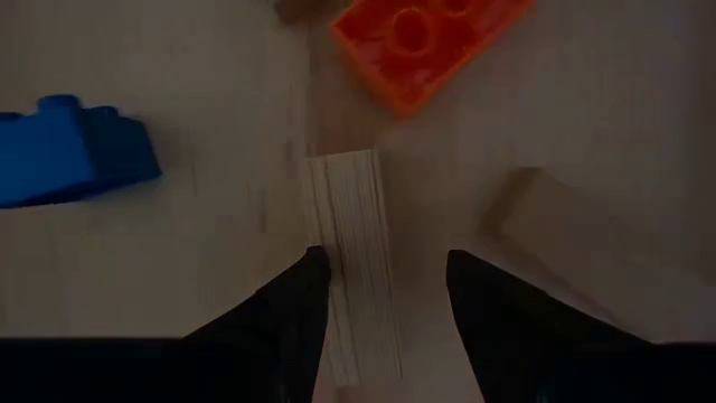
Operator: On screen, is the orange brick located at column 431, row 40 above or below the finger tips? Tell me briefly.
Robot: The orange brick located at column 431, row 40 appears above the finger tips in the photo.
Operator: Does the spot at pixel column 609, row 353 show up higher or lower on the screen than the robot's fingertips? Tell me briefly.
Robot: The spot at pixel column 609, row 353 is lower in the picture.
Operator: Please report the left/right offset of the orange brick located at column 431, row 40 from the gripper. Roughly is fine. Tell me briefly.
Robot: Approximately 1 cm right.
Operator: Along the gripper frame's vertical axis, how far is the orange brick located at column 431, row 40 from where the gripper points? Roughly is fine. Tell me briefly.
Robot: 6 cm up relative to the gripper axis.
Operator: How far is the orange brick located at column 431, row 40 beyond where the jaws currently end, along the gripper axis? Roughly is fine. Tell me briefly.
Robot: Estimated 1 cm.
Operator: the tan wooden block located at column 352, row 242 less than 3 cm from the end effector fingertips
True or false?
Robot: true
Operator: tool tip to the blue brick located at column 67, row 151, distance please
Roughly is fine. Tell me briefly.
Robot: Close to 9 cm.
